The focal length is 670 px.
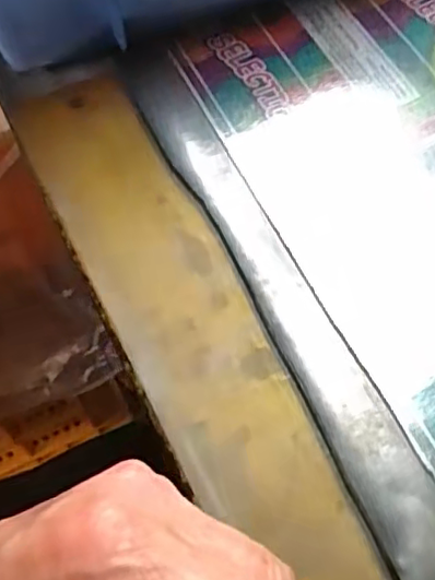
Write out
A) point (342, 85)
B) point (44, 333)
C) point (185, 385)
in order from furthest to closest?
point (44, 333)
point (342, 85)
point (185, 385)

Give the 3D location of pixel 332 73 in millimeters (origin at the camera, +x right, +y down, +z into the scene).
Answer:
(60, -112, 334)

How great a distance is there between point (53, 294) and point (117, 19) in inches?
13.30

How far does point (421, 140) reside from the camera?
12.29 inches

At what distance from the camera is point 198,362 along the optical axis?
26.5 cm

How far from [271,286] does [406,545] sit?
11.1 cm

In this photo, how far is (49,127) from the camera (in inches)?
12.97

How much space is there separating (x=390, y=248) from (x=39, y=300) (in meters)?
0.420

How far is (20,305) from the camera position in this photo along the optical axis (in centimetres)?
63.3

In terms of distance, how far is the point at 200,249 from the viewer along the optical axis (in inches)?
11.40

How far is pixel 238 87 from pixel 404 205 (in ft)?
0.353

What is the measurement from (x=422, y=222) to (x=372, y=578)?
14.9 cm

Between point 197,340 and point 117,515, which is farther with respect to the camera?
point 197,340

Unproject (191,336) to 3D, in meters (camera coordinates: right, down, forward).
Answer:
(-0.009, 0.018, 0.271)

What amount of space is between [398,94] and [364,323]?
0.132 metres

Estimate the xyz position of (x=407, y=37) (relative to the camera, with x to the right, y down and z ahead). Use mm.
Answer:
(104, -139, 350)

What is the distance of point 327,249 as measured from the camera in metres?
0.286

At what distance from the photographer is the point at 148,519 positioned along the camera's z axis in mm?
165

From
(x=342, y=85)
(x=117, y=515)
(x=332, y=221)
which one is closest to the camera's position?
(x=117, y=515)

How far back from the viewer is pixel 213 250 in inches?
11.41

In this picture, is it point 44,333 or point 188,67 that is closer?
point 188,67

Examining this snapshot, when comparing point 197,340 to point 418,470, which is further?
point 197,340

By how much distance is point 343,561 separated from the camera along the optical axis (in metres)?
0.230
